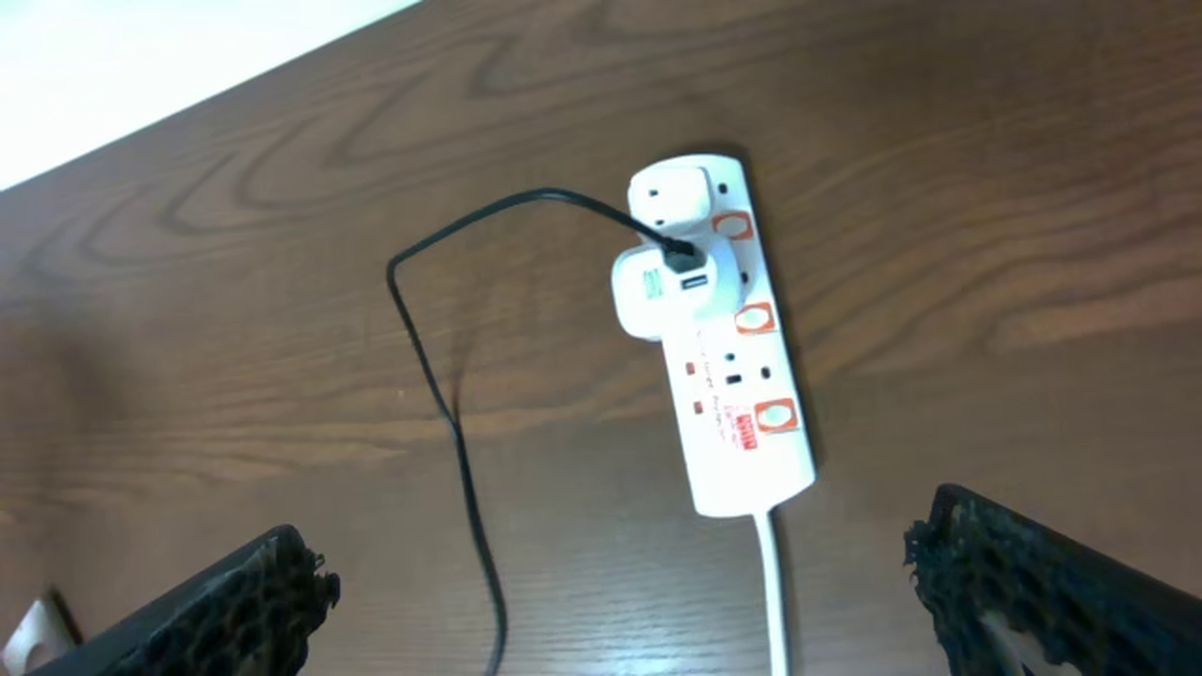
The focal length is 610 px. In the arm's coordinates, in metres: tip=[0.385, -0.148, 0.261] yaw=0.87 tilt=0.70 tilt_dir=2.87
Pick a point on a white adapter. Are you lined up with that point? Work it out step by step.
White adapter: at (703, 310)
Going straight down, the gripper lands at: (749, 487)
Error right in the image: about -0.017 m
Error up in the image: about 0.089 m
Image right, in the arm's axes = (cos(yaw), sin(yaw)) = (cos(0.87), sin(0.87)) = (0.645, 0.764)
Image up, in the arm's axes = (-sin(yaw), cos(yaw)) = (-0.764, 0.645)
Move = error right * image right + error up * image up = -0.017 * (0.645, 0.764) + 0.089 * (-0.764, 0.645) = (-0.079, 0.044) m
Target = tip + move = (0.385, -0.148) + (-0.079, 0.044) = (0.306, -0.104) m
Distance to move = sqrt((-0.079)^2 + 0.044^2) = 0.090 m
Lined up (within 0.02 m)? 0.090 >= 0.02, so no
